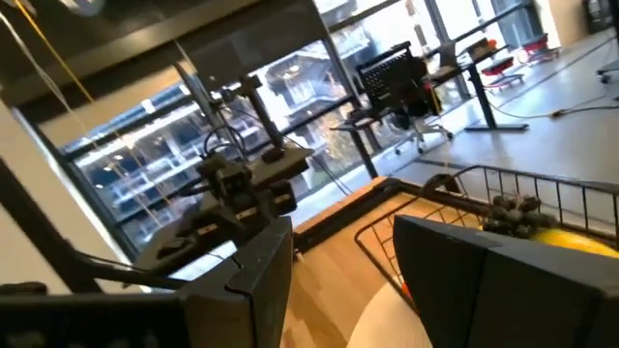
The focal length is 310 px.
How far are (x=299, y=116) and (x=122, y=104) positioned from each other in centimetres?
185.0

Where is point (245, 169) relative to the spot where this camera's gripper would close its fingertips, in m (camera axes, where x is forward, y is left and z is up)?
(0.470, 0.141, 0.028)

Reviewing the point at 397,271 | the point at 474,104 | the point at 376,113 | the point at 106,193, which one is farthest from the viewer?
the point at 474,104

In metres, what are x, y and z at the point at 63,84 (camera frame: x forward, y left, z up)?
(2.908, 2.372, 0.850)

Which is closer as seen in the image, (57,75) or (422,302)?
(422,302)

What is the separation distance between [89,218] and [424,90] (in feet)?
10.945

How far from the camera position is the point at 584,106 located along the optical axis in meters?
2.796

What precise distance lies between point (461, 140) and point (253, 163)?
9.407ft

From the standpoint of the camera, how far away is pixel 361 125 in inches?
102.55

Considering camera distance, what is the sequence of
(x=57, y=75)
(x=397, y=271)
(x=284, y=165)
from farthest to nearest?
1. (x=57, y=75)
2. (x=284, y=165)
3. (x=397, y=271)

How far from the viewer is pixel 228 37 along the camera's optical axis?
3261 mm

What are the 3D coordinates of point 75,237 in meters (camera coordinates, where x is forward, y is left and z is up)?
(2.927, 2.268, -0.589)

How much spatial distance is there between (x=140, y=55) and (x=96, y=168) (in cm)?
126.3

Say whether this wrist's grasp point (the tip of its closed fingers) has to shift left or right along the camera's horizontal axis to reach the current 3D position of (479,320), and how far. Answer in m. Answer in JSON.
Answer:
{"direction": "right", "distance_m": 0.022}

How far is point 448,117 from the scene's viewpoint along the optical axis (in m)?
3.871

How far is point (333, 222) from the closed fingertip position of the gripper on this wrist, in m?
0.712

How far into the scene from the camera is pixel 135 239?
3.450 metres

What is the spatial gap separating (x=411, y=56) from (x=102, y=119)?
3.034 metres

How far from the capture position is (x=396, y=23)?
12.280ft

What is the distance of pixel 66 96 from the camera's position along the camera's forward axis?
9.866 feet

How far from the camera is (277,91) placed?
3.585 m

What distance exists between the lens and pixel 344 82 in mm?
3738

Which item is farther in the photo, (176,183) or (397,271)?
(176,183)

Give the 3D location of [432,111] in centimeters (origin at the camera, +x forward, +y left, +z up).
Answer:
(321.9, -120.4, 65.3)

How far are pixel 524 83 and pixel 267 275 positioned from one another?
16.697ft

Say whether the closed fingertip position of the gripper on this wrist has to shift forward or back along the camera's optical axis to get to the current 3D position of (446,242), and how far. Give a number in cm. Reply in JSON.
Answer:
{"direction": "back", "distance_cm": 3.3}

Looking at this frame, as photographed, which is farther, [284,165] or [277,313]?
[284,165]
